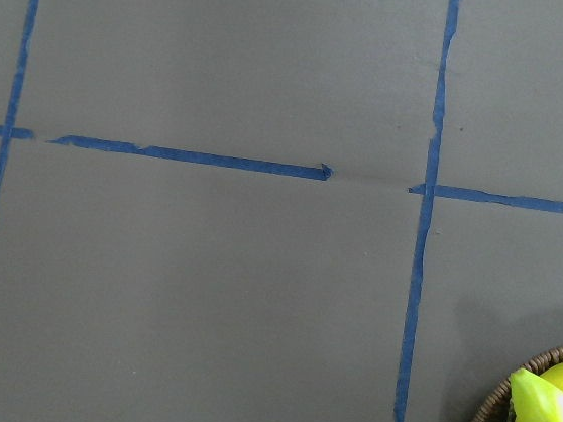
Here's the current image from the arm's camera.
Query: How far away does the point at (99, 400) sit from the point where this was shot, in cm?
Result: 41.7
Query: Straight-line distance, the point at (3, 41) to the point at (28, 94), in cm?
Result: 6.1
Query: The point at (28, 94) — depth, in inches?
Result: 17.9
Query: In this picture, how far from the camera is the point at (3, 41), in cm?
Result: 46.2
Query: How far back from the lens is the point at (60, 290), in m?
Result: 0.431
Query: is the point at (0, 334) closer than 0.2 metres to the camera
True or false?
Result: false
